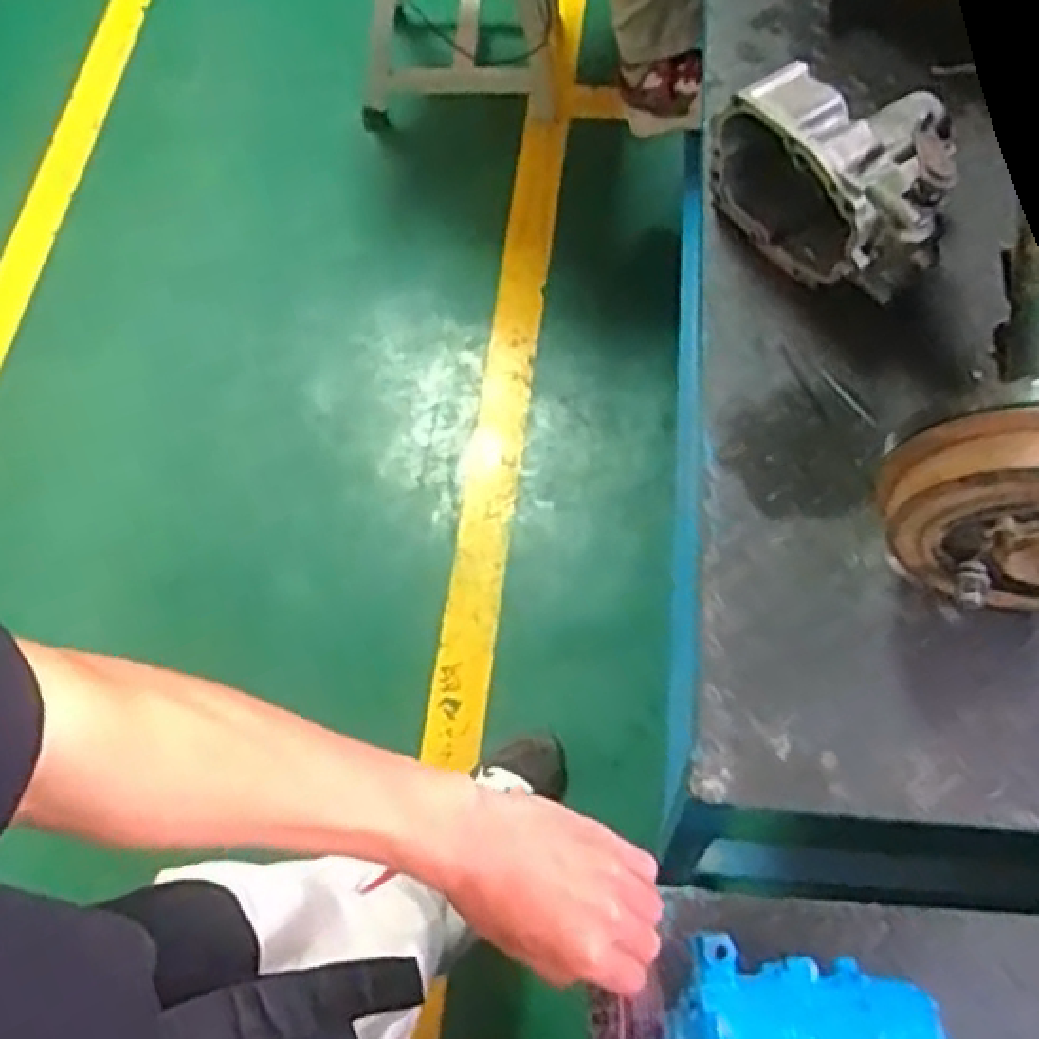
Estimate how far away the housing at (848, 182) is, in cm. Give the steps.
Edges: (709, 179), (957, 179)
True size ≈ 23.2 cm
Size in the image = 957 − 709 = 248 px
Focal length ≈ 1050 px
Depth = focal length × true size / size in the image = 1050 × 23.2 / 248 = 98.2 cm
